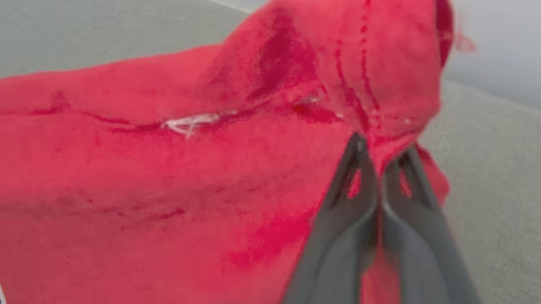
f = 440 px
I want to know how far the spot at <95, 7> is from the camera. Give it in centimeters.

Around 47.6 centimetres

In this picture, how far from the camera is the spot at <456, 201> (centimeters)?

Around 30.7 centimetres

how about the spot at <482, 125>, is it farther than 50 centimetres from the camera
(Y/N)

N

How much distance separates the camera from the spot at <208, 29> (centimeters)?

Around 43.5 centimetres

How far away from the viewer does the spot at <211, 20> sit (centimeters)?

Around 44.1 centimetres

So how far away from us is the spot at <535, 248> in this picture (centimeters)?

Around 28.1 centimetres

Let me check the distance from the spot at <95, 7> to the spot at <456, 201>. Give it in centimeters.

Around 39.6 centimetres

